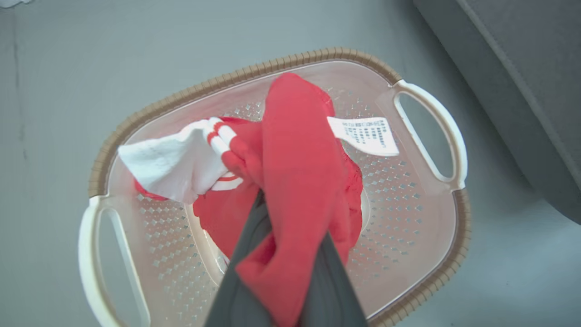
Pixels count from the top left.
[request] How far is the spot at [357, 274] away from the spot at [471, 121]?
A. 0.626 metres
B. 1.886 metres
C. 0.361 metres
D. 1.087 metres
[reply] C. 0.361 metres
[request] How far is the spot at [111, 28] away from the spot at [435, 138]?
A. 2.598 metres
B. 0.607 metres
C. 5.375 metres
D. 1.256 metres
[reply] B. 0.607 metres
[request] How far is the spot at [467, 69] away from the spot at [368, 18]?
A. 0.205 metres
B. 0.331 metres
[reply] A. 0.205 metres
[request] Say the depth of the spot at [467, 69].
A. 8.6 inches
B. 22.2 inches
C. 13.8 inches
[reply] C. 13.8 inches
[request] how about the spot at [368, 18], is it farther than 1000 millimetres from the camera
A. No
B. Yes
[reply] A. No
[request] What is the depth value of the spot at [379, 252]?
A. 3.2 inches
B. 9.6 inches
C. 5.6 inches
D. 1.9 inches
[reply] B. 9.6 inches
